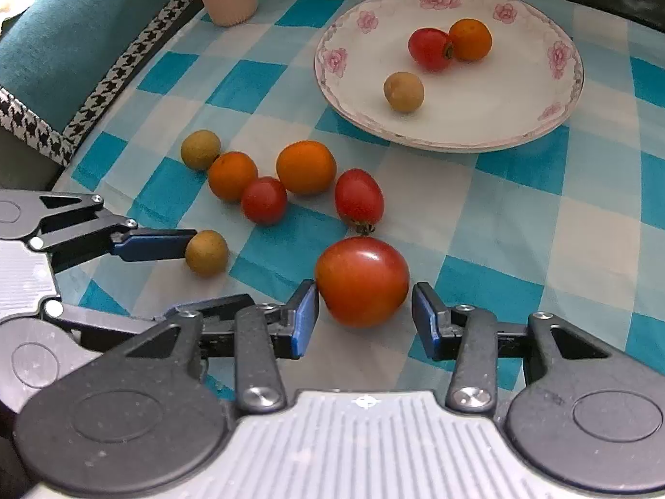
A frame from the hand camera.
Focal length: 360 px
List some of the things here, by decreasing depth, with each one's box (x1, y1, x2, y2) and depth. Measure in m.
1. small orange tomato: [449, 18, 493, 62], 0.225 m
2. small brown round fruit: [180, 130, 221, 171], 0.224 m
3. red cherry tomato: [408, 28, 453, 72], 0.223 m
4. small brown round fruit: [384, 72, 425, 113], 0.210 m
5. small orange tomato: [208, 151, 258, 202], 0.205 m
6. small orange tomato: [276, 140, 337, 196], 0.197 m
7. red cherry tomato: [241, 177, 288, 225], 0.195 m
8. red cherry tomato: [334, 168, 385, 235], 0.185 m
9. small brown round fruit: [185, 230, 229, 277], 0.183 m
10. red cherry tomato: [315, 236, 409, 328], 0.132 m

